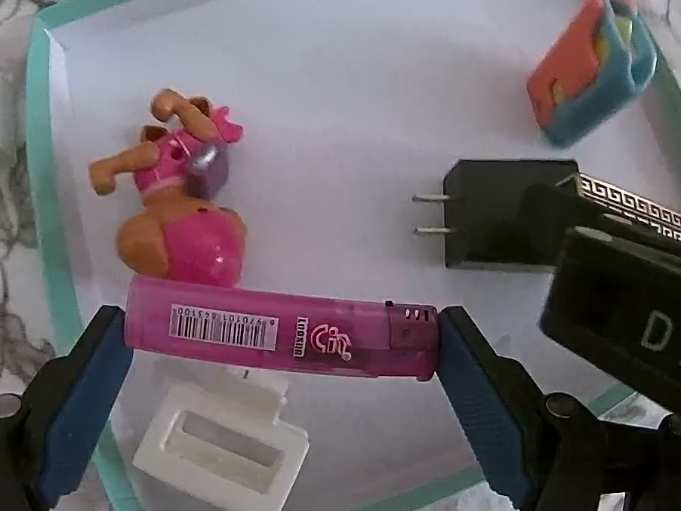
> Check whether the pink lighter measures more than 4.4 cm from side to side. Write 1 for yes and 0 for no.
0
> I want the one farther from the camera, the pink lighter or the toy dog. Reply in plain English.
Probably the toy dog.
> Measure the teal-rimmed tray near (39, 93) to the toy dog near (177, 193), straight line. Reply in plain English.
Roughly 7.9 cm in a straight line.
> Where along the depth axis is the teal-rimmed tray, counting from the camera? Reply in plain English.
Looks like 17.3 cm.
